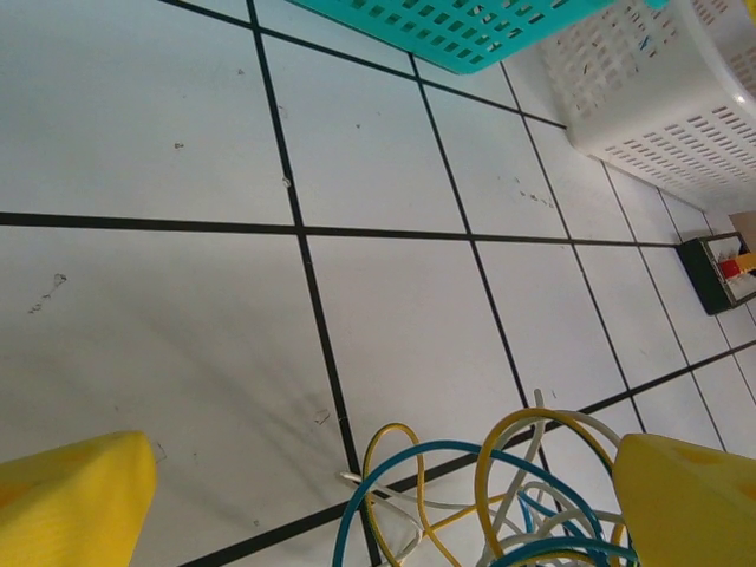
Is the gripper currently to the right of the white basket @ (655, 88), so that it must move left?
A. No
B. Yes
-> A.
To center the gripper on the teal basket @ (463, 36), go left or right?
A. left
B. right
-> B.
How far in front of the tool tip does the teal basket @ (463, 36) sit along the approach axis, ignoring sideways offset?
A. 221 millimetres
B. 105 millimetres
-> A.
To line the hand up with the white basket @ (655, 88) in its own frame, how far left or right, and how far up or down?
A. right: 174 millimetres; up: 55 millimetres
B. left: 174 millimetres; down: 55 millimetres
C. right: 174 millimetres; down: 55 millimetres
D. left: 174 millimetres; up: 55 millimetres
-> A.
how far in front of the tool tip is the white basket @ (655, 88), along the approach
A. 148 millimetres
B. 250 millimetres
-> B.
